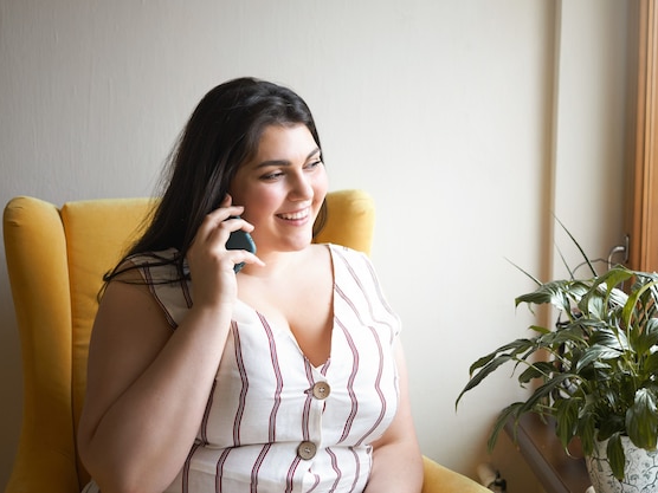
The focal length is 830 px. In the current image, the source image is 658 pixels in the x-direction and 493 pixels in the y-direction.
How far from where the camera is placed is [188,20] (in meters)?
1.99

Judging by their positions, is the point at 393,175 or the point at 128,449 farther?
the point at 393,175

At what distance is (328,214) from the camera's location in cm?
188

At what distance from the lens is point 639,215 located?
6.64ft

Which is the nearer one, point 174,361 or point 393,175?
point 174,361

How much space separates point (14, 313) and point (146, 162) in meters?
0.51

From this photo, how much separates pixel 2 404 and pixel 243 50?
1.09m

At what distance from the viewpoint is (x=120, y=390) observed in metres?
1.36

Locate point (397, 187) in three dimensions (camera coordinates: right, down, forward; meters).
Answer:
(0.17, -0.15, 2.09)

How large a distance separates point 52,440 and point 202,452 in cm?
46

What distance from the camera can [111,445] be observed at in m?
1.32

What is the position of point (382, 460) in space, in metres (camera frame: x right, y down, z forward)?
(0.10, 0.41, 1.60)

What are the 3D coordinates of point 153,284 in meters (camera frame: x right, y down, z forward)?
(-0.31, 0.07, 1.46)

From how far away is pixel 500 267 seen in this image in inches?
84.6

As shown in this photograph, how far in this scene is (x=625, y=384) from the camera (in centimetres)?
137

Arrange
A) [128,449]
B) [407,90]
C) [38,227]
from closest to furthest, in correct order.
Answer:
[128,449] → [38,227] → [407,90]

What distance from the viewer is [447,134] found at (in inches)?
81.8

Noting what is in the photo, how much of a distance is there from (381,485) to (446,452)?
0.73 meters

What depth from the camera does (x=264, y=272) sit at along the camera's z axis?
161cm

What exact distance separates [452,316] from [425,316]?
0.24 ft

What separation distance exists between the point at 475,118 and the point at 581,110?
259 mm

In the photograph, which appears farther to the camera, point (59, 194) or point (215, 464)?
point (59, 194)

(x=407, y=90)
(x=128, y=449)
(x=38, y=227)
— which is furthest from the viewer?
(x=407, y=90)
